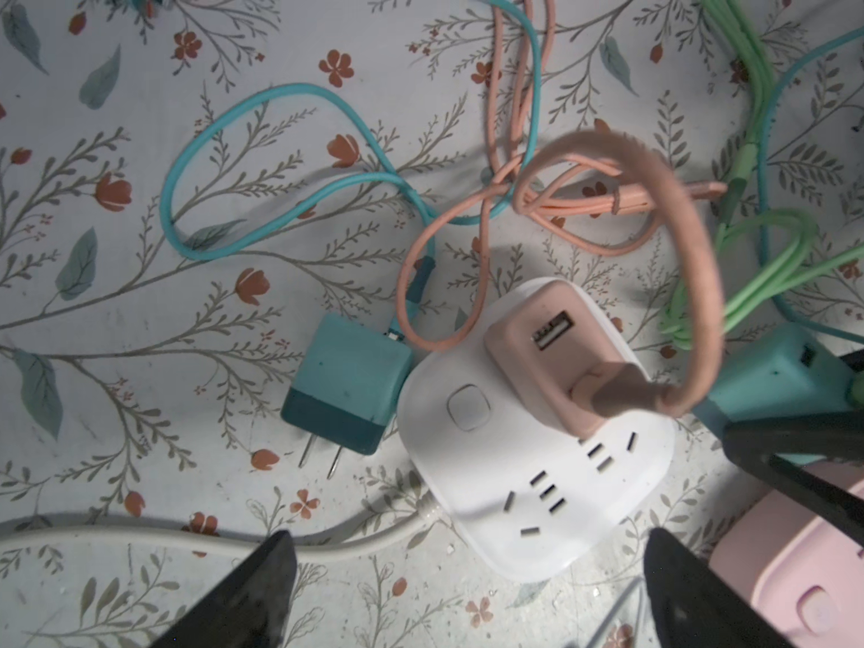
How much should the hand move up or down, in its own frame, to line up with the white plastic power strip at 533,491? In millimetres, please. down: 32 millimeters
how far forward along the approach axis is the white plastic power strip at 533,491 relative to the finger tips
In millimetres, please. 47 millimeters
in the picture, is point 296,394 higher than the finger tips yep
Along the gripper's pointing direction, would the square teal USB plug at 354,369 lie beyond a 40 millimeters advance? yep
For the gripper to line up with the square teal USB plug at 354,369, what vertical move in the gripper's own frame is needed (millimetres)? up: 8 millimeters
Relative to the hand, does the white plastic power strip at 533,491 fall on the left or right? right
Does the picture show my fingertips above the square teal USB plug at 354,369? nope
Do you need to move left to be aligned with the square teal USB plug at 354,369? yep
